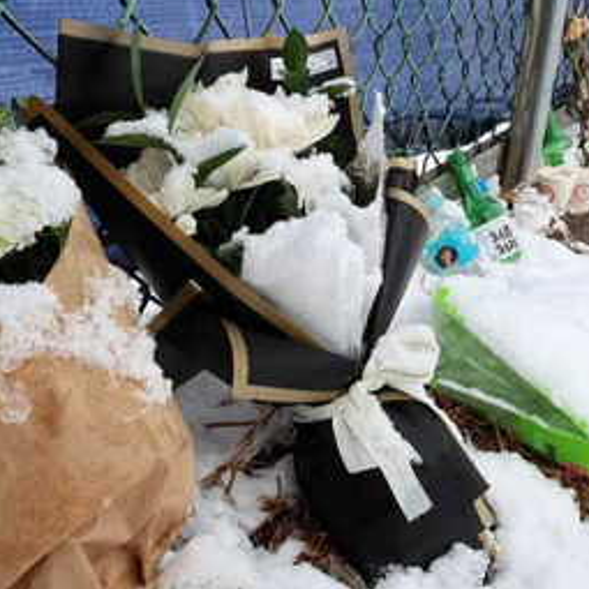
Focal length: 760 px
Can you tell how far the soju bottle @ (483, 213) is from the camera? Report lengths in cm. about 126.2 centimeters
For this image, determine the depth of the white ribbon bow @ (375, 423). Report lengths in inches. about 23.6 inches
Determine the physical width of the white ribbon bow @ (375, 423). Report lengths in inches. about 4.1 inches
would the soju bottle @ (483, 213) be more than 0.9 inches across yes
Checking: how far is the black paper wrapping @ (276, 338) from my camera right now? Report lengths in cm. about 56.2 centimeters
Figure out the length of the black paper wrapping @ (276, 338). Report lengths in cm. about 47.9 centimeters
